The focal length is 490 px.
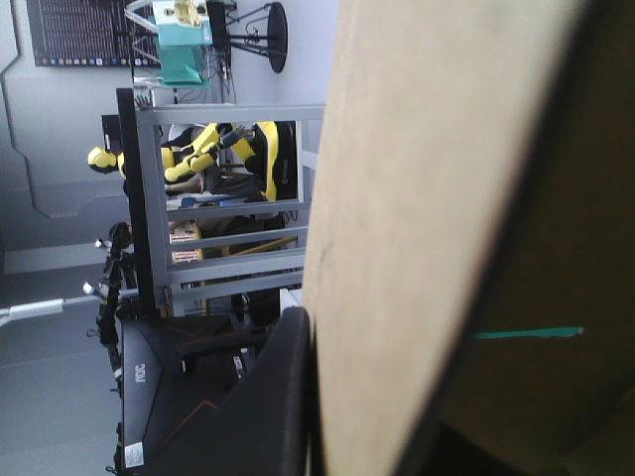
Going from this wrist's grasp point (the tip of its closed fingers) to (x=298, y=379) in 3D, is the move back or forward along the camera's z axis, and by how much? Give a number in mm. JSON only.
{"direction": "back", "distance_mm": 36}

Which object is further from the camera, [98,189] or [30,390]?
[98,189]

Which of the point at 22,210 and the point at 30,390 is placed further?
the point at 22,210

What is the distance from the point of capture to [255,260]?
1.864m

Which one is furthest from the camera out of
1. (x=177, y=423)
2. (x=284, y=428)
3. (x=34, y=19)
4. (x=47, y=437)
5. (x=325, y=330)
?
(x=34, y=19)

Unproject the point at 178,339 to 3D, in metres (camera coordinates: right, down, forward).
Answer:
(-0.432, 0.406, 1.580)

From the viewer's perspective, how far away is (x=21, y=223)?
436.0cm

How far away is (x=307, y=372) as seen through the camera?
0.092 metres

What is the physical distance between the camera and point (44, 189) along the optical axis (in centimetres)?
433.9

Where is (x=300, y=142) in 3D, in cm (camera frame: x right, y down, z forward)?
(-7.4, -41.7, 287.0)

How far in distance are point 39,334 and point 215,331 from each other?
103.83 inches

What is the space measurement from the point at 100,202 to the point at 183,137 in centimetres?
142.0

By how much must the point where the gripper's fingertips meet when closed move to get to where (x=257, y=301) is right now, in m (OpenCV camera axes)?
(-0.240, 0.352, 1.996)

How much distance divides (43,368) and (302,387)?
3.823 metres

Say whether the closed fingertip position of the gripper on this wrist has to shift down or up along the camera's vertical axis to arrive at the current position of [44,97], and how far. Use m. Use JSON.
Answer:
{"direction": "up", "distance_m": 1.008}

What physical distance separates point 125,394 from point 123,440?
16.2 centimetres

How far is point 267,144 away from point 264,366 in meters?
3.264

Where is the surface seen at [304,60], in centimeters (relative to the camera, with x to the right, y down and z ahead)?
(-5.2, -90.2, 290.6)

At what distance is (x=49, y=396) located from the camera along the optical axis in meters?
3.079

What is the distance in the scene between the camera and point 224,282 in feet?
6.471

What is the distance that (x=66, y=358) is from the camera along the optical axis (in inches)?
133.16

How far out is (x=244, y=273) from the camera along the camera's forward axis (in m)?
1.855

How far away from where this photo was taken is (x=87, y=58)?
4.197m

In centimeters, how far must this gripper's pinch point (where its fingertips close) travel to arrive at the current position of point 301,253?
181.8

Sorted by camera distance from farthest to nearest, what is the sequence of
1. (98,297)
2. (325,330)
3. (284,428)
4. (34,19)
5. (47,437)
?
(34,19)
(47,437)
(98,297)
(325,330)
(284,428)

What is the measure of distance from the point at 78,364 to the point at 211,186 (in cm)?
148.8
